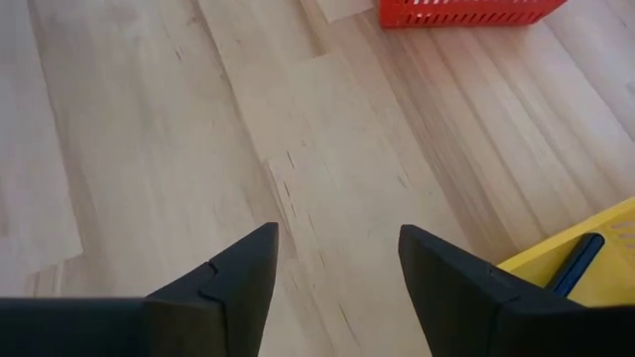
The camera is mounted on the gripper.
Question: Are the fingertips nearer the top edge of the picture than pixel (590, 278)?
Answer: Yes.

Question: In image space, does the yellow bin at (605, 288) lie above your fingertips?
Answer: No.

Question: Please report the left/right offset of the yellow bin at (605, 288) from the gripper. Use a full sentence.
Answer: Seen from the wrist camera, the yellow bin at (605, 288) is offset from the fingertips by 17.5 centimeters to the right.

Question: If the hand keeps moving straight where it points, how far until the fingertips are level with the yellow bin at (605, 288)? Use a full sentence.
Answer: Only counting the approach direction, the yellow bin at (605, 288) is forward of the fingertip plane by 7.1 centimeters.

